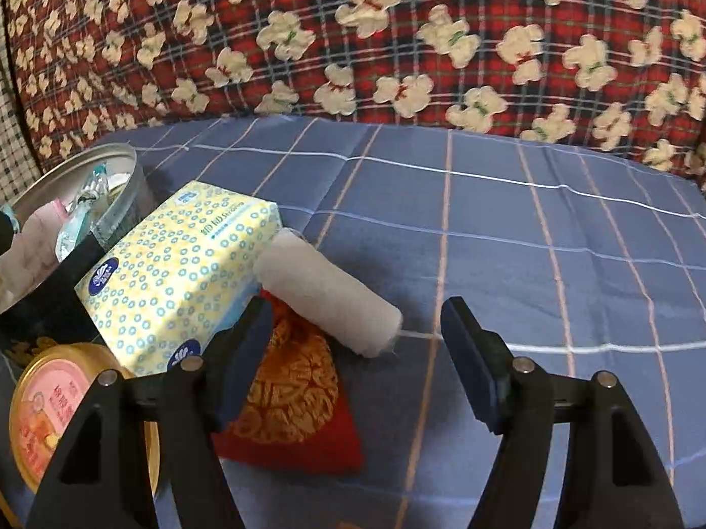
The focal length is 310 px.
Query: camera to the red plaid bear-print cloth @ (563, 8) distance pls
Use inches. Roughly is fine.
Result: 9 inches.
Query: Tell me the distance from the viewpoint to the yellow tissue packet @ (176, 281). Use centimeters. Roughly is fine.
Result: 14 centimeters.
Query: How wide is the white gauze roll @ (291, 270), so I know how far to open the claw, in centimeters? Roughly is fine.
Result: 3 centimeters.
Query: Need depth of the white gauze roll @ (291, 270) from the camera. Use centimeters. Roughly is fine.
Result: 15 centimeters.
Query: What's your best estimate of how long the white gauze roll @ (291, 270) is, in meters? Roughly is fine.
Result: 0.08 meters.
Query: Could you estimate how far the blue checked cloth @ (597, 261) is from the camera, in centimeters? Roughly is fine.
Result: 20 centimeters.
